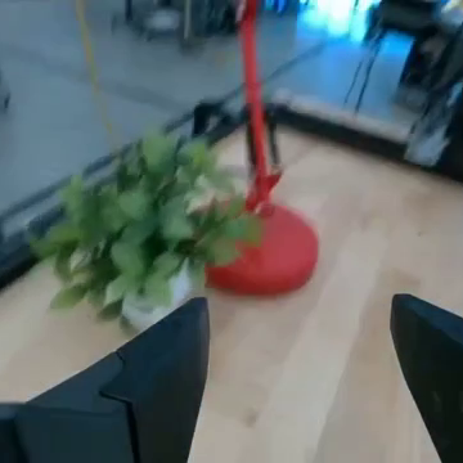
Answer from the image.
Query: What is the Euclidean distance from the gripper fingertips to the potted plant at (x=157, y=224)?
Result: Approximately 18.8 cm.
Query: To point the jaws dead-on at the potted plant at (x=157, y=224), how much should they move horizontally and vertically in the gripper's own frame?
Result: 7.9 cm to the left, 3.2 cm down.
